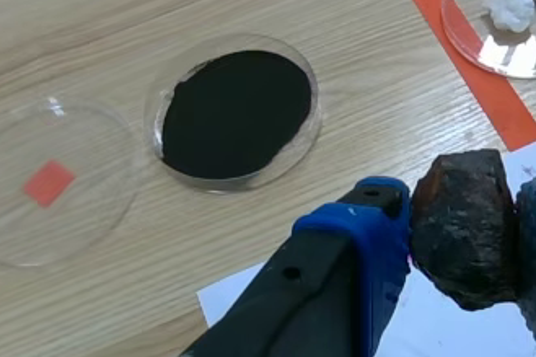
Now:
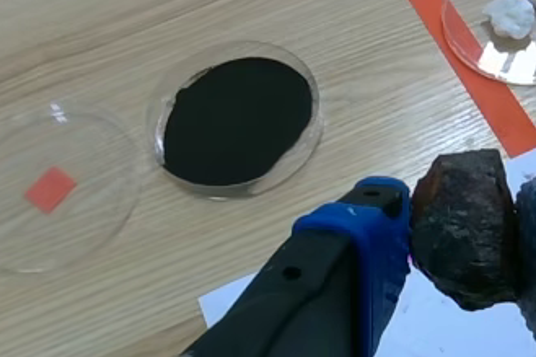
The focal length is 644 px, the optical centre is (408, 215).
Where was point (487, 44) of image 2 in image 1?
[487, 38]
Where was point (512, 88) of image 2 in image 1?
[511, 82]
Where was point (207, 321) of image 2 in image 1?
[206, 319]
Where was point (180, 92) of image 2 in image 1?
[178, 85]
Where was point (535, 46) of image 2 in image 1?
[535, 39]
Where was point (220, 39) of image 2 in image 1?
[219, 33]
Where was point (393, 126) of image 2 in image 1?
[392, 119]
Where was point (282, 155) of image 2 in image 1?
[281, 149]
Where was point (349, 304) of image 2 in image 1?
on the gripper
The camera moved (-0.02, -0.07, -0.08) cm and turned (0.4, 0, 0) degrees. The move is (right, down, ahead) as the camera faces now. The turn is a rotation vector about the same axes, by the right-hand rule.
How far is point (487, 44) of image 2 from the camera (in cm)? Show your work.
Match in image 1: (487, 38)
Lens distortion: small
Without the rotation = (487, 38) rotated by (-0.4, 0, 0) degrees = (487, 43)
Parallax in y = 43 - 44 = -1 px, too small to triangulate
Depth by eye ≈ 34.6 cm
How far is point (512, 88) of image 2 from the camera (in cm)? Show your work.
Match in image 1: (511, 82)
Lens distortion: small
Without the rotation = (511, 82) rotated by (-0.4, 0, 0) degrees = (511, 87)
Parallax in x = 511 - 512 = -1 px, too small to triangulate
Depth by eye ≈ 33.3 cm
